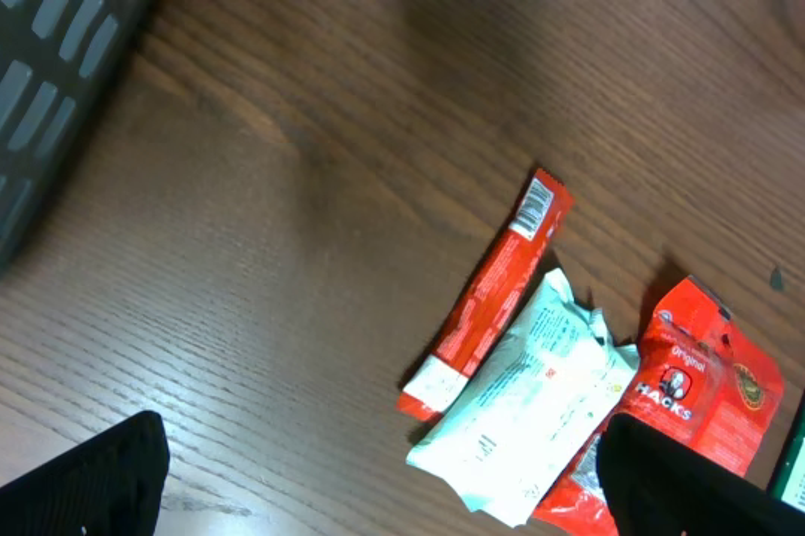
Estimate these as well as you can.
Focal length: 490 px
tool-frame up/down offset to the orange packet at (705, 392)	down: 0.109 m
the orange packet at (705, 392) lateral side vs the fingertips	right
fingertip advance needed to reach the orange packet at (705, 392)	0.142 m
